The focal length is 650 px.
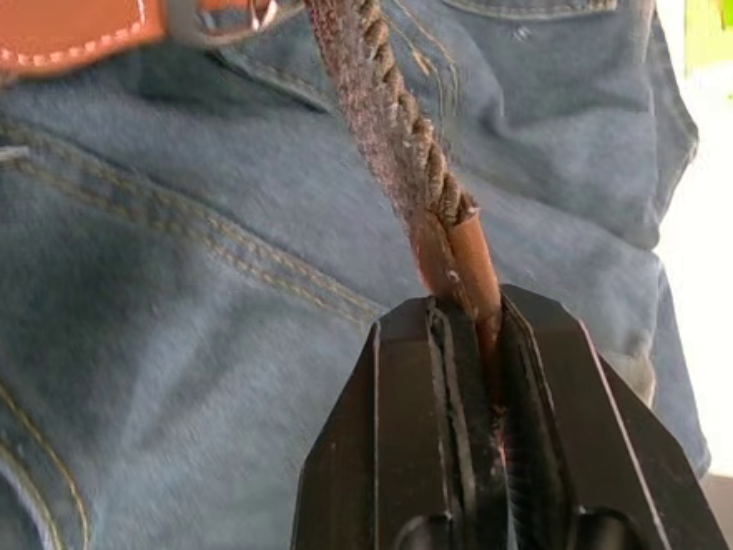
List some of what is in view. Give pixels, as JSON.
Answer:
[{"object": "braided belt", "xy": [369, 93]}]

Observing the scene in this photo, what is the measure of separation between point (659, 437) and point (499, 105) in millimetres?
193

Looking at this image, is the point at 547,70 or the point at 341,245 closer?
the point at 341,245

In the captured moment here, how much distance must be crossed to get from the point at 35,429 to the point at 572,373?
0.099 meters

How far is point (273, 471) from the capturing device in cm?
16.8

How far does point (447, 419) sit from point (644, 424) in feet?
0.066

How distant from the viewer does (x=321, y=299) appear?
0.592 ft

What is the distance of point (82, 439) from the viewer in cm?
12.7

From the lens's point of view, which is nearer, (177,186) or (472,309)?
(472,309)

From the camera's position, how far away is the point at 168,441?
0.146 metres

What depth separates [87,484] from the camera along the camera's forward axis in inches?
5.00

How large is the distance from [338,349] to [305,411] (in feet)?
0.064

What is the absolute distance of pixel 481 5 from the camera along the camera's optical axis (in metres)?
0.252

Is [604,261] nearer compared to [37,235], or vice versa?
[37,235]

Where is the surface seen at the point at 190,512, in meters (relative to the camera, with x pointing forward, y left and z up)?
(0.152, 0.040, -0.055)

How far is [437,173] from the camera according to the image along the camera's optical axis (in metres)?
0.080

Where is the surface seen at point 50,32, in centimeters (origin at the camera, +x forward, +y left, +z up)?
(11.5, 5.3, 4.1)

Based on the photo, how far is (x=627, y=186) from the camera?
10.55 inches
